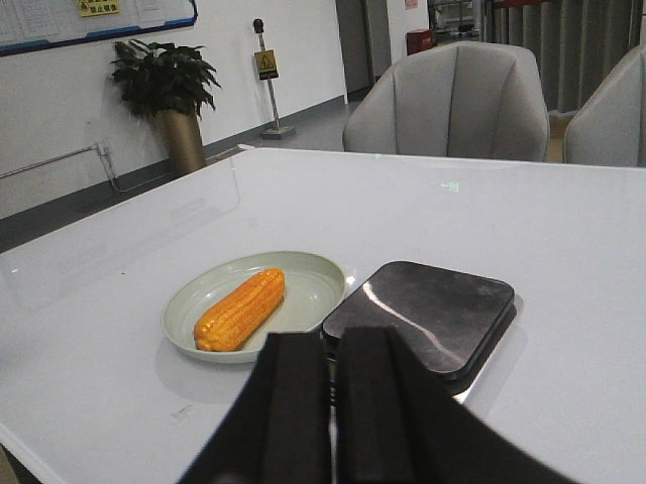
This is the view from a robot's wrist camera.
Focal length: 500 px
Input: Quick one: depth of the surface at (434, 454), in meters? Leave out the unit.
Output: 0.065
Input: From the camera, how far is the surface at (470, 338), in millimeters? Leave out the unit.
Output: 398
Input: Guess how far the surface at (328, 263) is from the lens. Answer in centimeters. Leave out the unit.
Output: 57.2
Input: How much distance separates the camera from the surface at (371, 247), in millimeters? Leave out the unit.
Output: 654
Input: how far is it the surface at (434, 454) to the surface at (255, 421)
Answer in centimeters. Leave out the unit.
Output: 2.7
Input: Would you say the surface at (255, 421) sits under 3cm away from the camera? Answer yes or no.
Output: no
